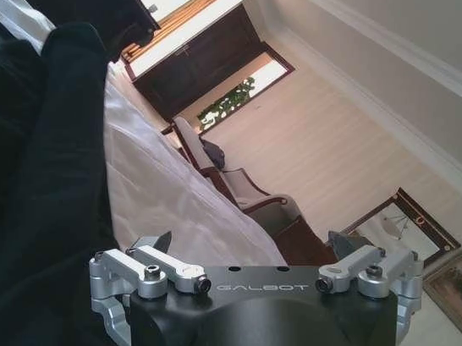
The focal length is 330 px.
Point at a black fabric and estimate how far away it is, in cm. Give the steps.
Pixel: (213, 151)
Opposite edges: (205, 139), (224, 166)
Apparent span = √((224 − 205)² + (166 − 139)²) = 33 px
Actual span ≈ 42.1 cm
Depth = focal length × actual span ÷ apparent span = 330 × 42.1 ÷ 33 = 421.0 cm
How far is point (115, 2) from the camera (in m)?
2.98
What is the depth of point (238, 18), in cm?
490.9
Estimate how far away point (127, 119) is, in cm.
71.0
